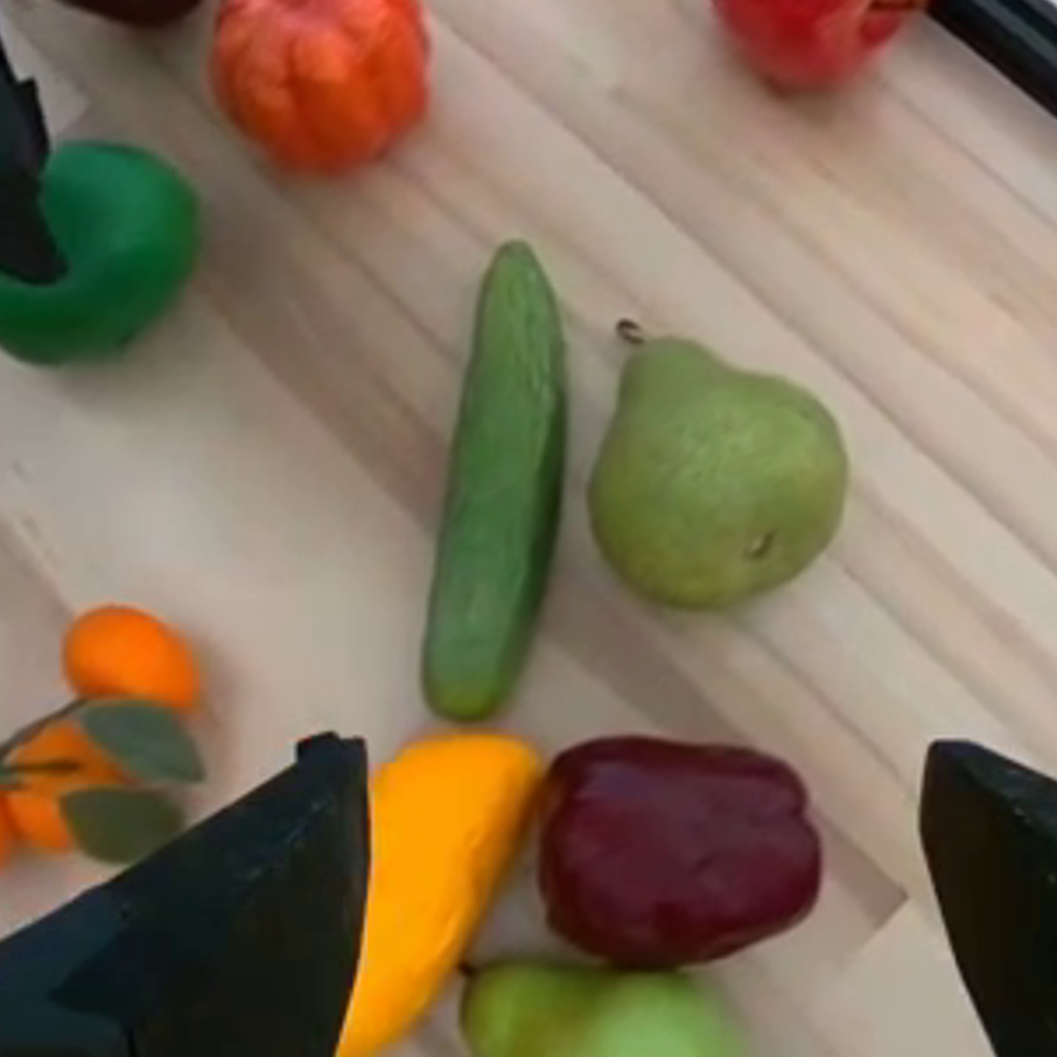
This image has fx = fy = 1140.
### To keep a tool well away from the dark red apple, on which side of the cucumber should it wait, left or right in the image?
A) right B) left
B) left

### If the cucumber shifted slightly left in the frame, would the horizontal distance between the cucumber and the pear shrink?
A) no B) yes
A) no

### Cropping away the upper part of the picture bit by bit, which of the dark red apple or the pear is the last to remain?
A) the dark red apple B) the pear
A) the dark red apple

### For someone standing across from the camera and looking straight back at it, is the yellow squash to the left or right of the pear?
A) right B) left
A) right

### The yellow squash is not as close as the dark red apple to which side edge of the photo, left or right?
A) left B) right
B) right

